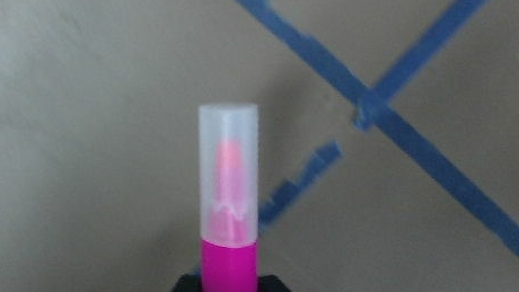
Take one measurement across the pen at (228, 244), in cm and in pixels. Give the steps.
Actual size ≈ 1.5 cm
Edges: (202, 244), (255, 244)
Apparent size = 255 − 202 = 53 px
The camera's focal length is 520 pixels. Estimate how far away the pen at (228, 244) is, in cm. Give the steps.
Depth = focal length × actual size ÷ apparent size = 520 × 1.5 ÷ 53 = 14.7 cm
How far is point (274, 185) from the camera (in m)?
0.221
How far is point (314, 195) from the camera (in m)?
0.223
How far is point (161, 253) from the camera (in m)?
0.225
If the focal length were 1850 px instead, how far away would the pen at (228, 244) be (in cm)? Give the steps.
Depth = focal length × actual size ÷ apparent size = 1850 × 1.5 ÷ 53 = 52.4 cm
